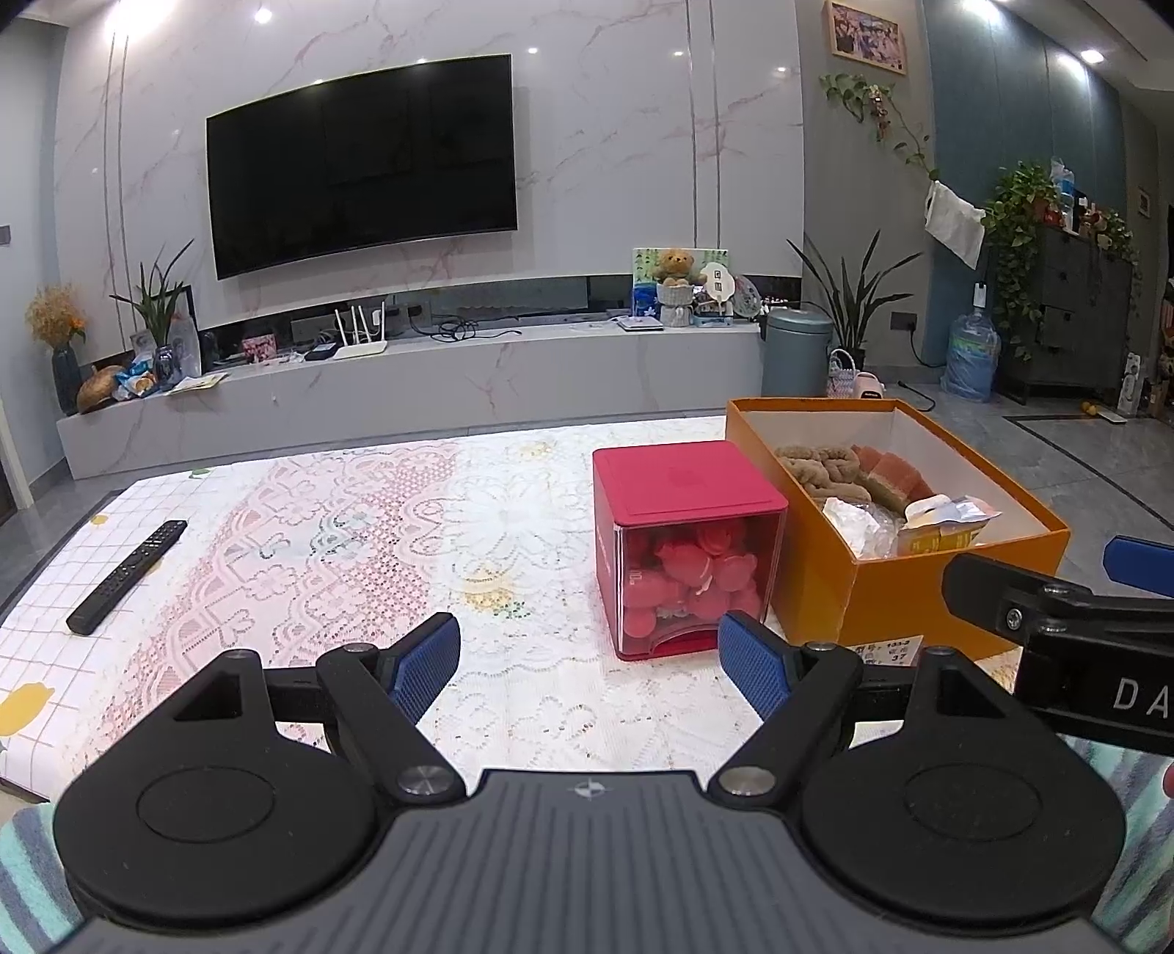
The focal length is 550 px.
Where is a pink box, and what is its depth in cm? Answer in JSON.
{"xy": [690, 521], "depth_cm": 34.3}
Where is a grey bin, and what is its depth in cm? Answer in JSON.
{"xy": [797, 336], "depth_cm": 173.3}
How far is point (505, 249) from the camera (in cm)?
190.8
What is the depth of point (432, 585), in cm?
47.4
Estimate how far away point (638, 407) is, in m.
2.00
